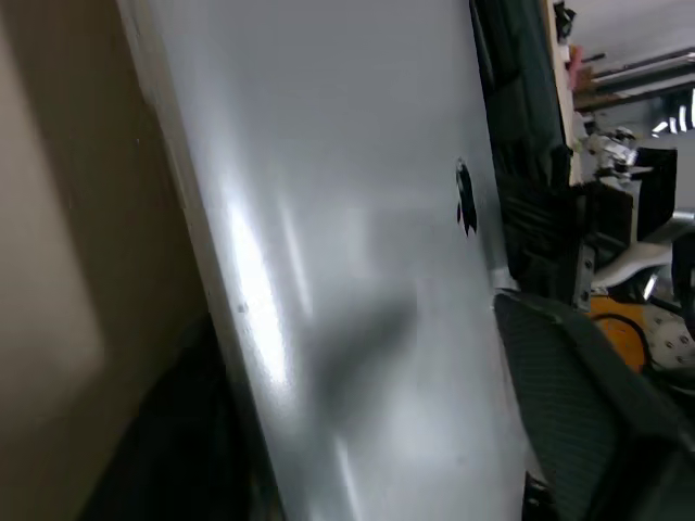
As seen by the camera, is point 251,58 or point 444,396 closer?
point 251,58

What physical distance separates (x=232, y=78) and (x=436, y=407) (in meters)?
0.087

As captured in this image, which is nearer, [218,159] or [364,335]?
[218,159]

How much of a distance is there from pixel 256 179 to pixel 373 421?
51 millimetres

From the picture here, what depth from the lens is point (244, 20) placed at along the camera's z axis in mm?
65

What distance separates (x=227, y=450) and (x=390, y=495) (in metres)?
0.040

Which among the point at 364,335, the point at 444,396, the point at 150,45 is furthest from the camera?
the point at 444,396

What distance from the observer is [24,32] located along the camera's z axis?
71mm

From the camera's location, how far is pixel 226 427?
0.061 metres

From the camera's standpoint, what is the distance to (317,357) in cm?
7.2

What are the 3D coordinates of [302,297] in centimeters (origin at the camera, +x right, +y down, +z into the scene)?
(-0.7, 0.6, 7.0)

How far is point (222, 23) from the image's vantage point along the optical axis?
6.0 centimetres

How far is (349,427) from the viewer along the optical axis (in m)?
0.077

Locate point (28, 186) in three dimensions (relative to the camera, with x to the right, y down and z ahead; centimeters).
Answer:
(-5.3, -1.2, 7.0)

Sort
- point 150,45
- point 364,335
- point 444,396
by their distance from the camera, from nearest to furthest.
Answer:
point 150,45
point 364,335
point 444,396

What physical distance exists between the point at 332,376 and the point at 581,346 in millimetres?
41

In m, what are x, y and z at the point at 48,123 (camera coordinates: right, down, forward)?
(-0.052, -0.024, 0.073)

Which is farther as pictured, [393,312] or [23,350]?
[393,312]

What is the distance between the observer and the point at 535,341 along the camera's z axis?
77mm

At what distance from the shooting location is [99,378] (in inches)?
2.89

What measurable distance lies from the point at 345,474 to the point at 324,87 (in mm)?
70

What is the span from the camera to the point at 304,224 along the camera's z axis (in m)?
0.072

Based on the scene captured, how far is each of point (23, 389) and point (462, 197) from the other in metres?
0.134
